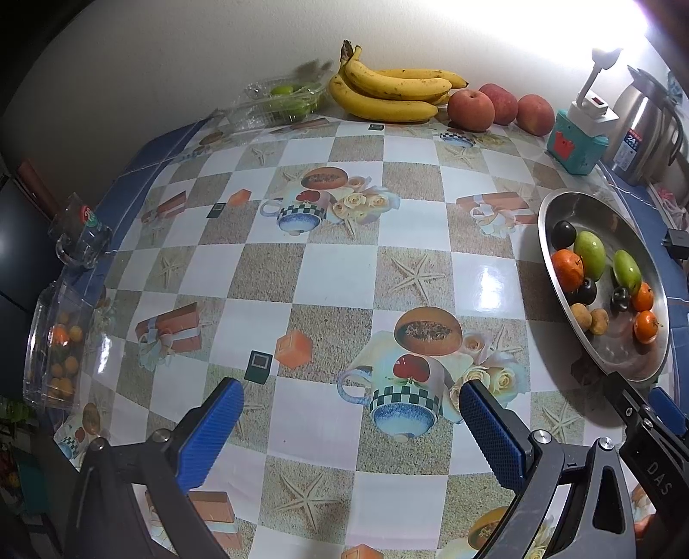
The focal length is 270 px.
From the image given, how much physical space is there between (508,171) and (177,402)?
0.443 metres

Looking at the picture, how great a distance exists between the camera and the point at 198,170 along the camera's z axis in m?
0.317

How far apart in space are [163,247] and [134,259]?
2.34 inches

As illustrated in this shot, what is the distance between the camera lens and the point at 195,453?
62 millimetres

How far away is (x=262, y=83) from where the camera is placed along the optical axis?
0.365m

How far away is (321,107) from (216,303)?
0.362 metres

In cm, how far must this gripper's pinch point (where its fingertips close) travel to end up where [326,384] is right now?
6.1

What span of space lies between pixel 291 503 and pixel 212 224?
288 millimetres

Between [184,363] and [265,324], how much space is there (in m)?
0.088

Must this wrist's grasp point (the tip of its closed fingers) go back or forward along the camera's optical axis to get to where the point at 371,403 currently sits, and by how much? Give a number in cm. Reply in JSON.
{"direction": "forward", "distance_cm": 4.5}

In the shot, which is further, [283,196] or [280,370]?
[283,196]

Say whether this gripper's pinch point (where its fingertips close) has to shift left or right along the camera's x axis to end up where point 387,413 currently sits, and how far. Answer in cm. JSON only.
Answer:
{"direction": "right", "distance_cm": 2.7}

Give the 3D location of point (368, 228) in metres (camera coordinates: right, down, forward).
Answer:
(0.018, -0.070, 0.240)

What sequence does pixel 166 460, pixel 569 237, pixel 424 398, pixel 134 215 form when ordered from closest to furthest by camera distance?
pixel 166 460, pixel 424 398, pixel 569 237, pixel 134 215

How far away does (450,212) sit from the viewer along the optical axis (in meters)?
0.239

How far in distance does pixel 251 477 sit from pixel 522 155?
0.485 meters

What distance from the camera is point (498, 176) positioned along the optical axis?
0.840 feet

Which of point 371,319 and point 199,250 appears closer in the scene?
point 371,319

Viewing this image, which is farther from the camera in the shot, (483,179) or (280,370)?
(483,179)

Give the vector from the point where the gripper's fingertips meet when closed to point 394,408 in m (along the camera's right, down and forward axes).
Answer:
(0.032, 0.039, 0.042)

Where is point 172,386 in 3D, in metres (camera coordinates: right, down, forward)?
(-0.161, 0.076, 0.193)

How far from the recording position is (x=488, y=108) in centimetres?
26.0

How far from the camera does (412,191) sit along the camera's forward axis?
0.254m

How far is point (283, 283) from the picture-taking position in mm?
224

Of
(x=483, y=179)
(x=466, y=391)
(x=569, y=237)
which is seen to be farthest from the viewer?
(x=483, y=179)

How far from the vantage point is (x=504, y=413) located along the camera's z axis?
0.252 ft

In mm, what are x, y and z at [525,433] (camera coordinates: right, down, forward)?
(57, 43, 64)
